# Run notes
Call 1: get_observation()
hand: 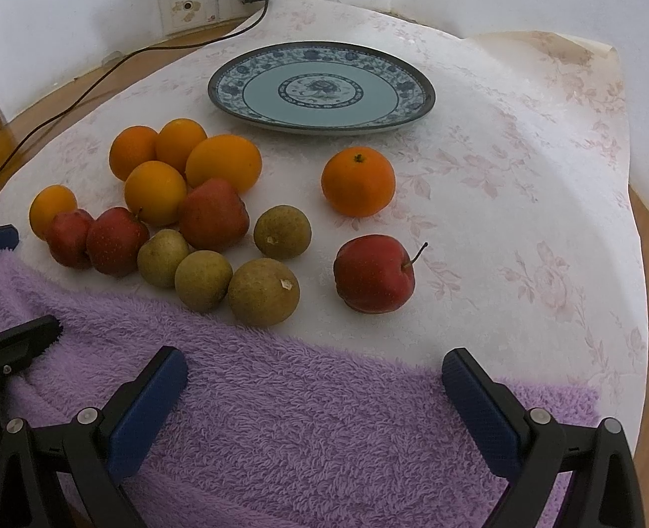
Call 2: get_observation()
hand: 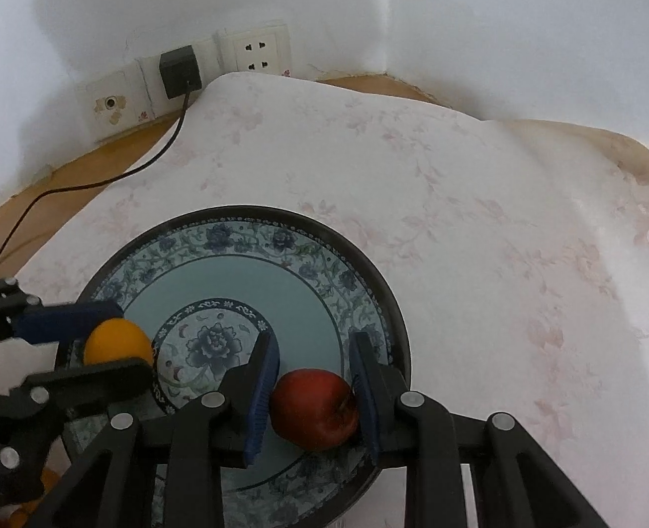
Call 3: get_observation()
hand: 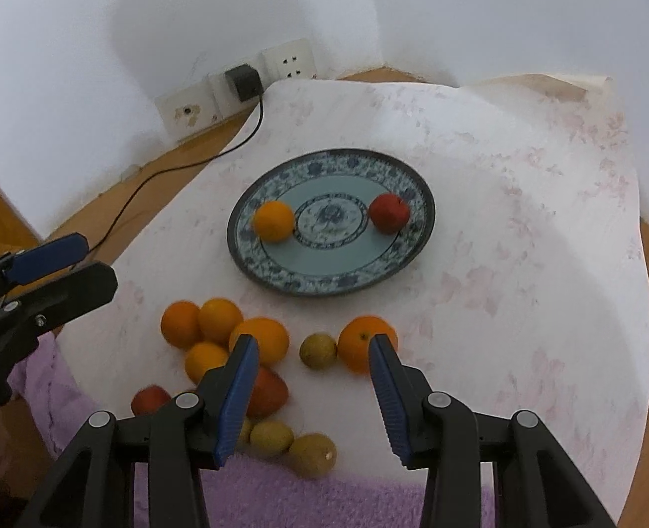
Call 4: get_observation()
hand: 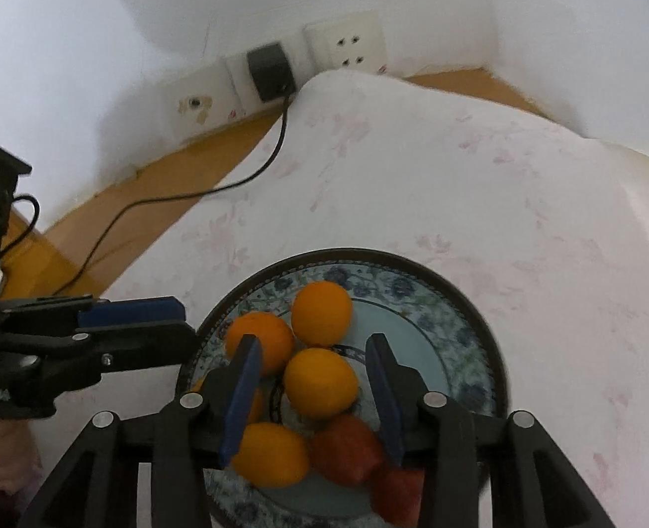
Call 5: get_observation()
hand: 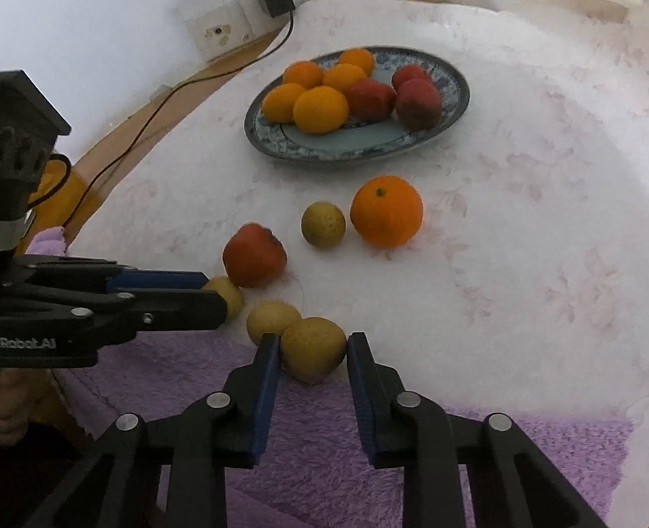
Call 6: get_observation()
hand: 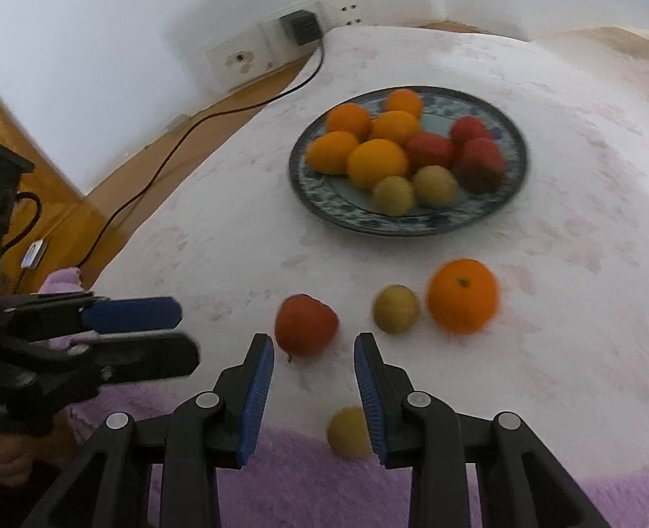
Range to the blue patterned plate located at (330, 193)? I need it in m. 0.208
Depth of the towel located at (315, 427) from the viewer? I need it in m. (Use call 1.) 0.095
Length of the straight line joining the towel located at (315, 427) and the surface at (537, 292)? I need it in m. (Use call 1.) 0.129
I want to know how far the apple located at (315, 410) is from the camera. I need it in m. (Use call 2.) 0.092
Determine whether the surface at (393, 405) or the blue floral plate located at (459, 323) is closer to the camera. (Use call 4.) surface at (393, 405)
